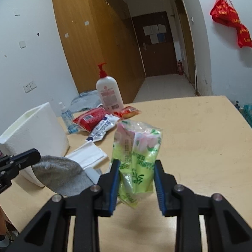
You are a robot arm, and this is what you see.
Checking: how far is the wooden table near x=211, y=144 from the surface at x=203, y=30, in centimeters? Number only.
153.4
Guess how far the wooden table near x=211, y=144 is from the lens. Report lengths in centimeters. Number only.
25.1
The surface at x=235, y=132 is how far from the camera, in centimeters? Number only.
24.9
